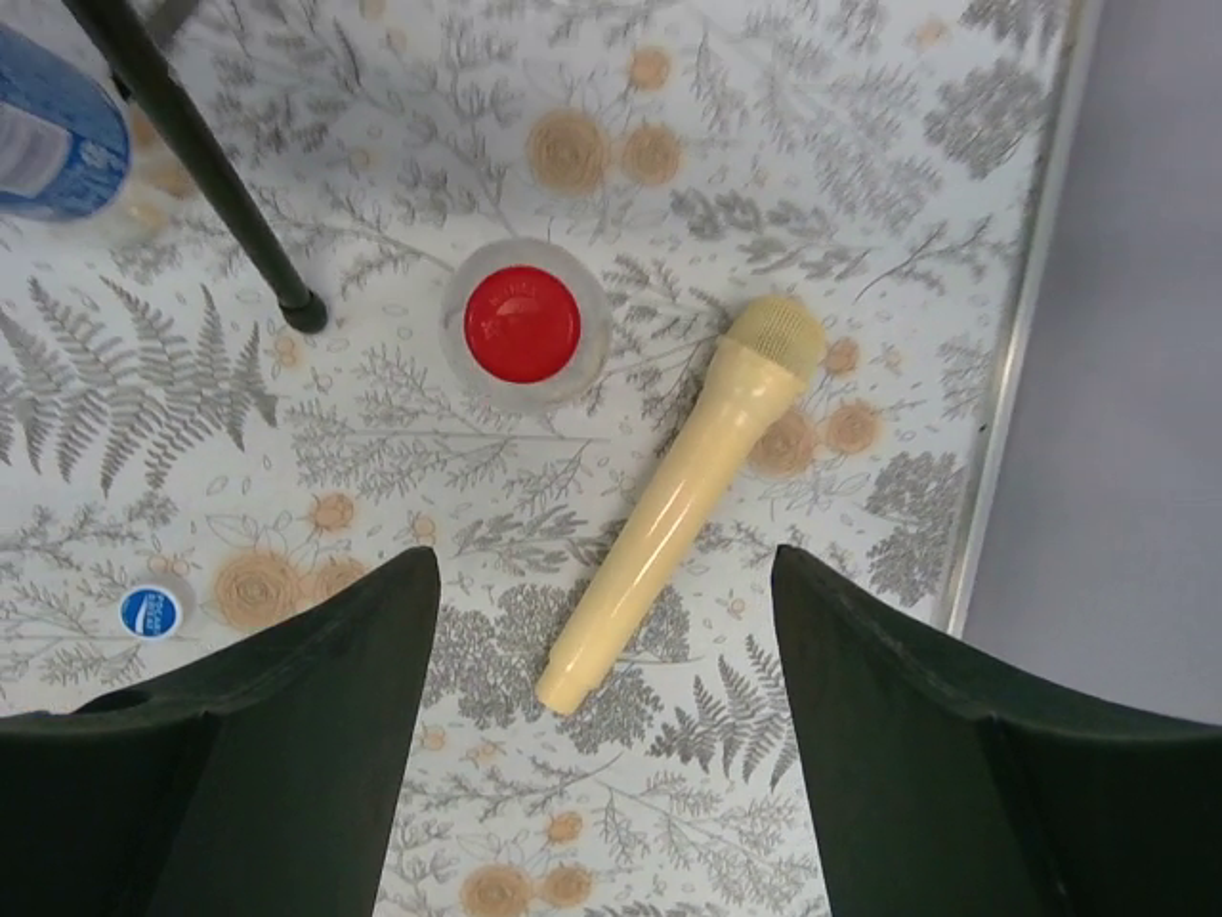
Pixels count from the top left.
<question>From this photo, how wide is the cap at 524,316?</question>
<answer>approximately 3.0 cm</answer>
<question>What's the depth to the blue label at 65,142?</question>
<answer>approximately 23.1 cm</answer>
